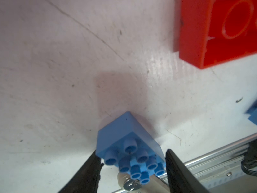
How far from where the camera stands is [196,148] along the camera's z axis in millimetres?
132

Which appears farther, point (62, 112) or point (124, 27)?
point (62, 112)

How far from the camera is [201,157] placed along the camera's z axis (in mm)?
146

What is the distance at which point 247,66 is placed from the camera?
8.0 centimetres

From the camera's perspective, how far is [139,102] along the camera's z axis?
8.3 cm

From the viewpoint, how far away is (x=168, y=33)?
2.40 inches

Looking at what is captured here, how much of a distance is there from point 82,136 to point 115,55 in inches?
2.68

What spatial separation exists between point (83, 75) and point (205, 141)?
148mm

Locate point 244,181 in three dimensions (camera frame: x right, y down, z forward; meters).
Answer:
(0.246, 0.169, 0.219)

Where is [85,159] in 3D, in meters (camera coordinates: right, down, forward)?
(-0.041, 0.057, 0.108)

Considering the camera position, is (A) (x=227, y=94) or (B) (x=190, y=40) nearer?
(B) (x=190, y=40)

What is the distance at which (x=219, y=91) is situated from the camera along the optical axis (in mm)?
90

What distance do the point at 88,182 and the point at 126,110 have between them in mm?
50

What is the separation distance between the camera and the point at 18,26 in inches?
2.01

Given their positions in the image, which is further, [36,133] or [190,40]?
[36,133]

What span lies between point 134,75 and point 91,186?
8.0 centimetres

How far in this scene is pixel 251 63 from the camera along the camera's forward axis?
79mm

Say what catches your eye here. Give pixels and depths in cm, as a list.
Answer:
- small blue brick (124, 133): 7.2 cm
